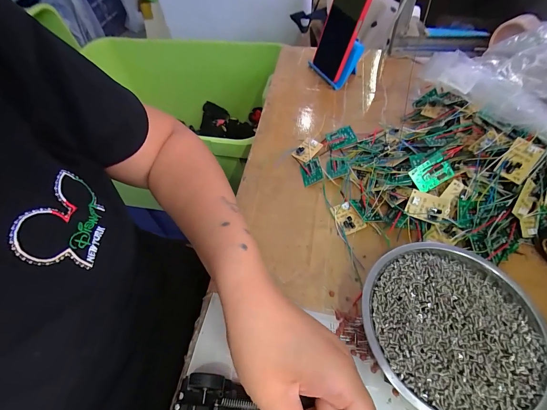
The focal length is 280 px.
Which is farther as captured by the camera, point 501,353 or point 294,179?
point 294,179

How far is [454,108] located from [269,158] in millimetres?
259

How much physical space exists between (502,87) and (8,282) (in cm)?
47.5

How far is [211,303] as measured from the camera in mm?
291

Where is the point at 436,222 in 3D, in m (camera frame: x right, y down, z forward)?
(0.180, 0.020, 0.310)

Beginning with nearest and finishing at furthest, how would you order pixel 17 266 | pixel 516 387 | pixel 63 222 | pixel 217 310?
1. pixel 17 266
2. pixel 63 222
3. pixel 516 387
4. pixel 217 310

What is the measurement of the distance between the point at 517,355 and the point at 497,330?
0.019 metres

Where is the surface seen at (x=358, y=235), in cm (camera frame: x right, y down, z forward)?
(10.0, 3.6, 33.2)

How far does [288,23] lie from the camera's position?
32.62 inches

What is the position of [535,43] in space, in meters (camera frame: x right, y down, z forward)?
(0.316, -0.195, 0.339)

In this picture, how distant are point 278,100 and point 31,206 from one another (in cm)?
40.7

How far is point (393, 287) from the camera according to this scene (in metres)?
0.258

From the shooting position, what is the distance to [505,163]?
0.959ft

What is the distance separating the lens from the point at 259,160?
1.335 feet

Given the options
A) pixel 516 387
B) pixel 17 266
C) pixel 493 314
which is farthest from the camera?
pixel 493 314

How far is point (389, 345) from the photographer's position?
9.17 inches

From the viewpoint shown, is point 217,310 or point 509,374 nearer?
point 509,374

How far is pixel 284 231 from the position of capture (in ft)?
1.125

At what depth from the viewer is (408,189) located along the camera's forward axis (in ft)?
1.071

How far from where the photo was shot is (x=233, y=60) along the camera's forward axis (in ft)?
2.563

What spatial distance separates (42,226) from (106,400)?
155 mm

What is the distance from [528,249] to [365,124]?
26.1cm

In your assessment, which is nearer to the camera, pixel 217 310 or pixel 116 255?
pixel 116 255
